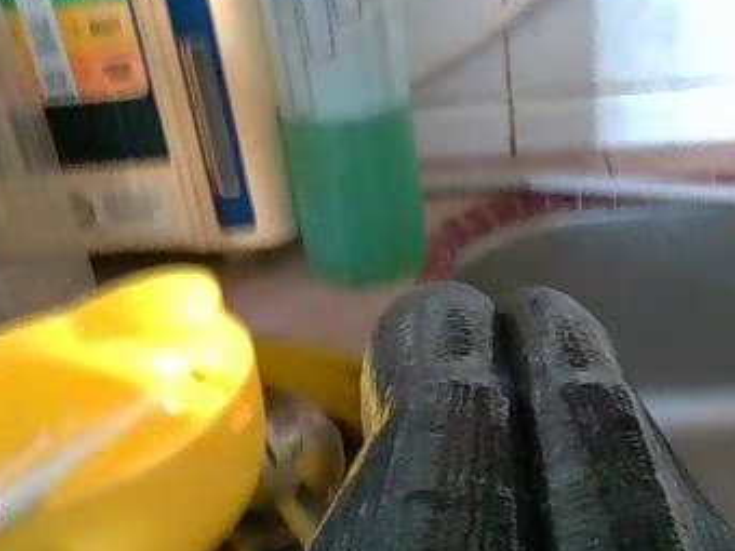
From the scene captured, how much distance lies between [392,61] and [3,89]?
0.158m

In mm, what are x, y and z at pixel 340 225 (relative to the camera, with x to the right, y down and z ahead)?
(-12, -23, 399)

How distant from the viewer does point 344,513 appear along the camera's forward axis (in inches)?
2.52

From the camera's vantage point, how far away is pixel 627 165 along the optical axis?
0.519 meters

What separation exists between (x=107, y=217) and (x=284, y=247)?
8.7cm

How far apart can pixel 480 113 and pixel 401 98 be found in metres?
0.177

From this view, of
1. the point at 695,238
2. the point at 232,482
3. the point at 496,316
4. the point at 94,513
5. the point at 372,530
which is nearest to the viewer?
the point at 372,530

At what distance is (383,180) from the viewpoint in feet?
1.290

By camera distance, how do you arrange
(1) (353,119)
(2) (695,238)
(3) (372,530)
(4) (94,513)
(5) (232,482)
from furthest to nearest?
(2) (695,238) > (1) (353,119) > (5) (232,482) > (4) (94,513) > (3) (372,530)

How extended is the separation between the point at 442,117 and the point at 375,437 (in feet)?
1.654

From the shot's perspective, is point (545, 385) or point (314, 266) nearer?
point (545, 385)

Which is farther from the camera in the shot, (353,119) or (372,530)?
(353,119)

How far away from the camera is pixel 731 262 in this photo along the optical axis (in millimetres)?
475

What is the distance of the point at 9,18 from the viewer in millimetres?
387

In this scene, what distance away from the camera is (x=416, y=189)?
0.413 meters

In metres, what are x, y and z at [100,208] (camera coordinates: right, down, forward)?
(-0.125, -0.032, 0.419)

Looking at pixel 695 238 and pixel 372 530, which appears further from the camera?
pixel 695 238

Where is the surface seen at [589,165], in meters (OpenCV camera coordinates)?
(0.137, -0.068, 0.527)

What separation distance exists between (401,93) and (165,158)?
0.111 m

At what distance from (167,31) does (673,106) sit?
0.320m

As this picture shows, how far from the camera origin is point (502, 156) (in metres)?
0.556

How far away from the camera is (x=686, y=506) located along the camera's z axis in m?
0.062

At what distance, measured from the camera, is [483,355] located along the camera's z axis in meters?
0.080
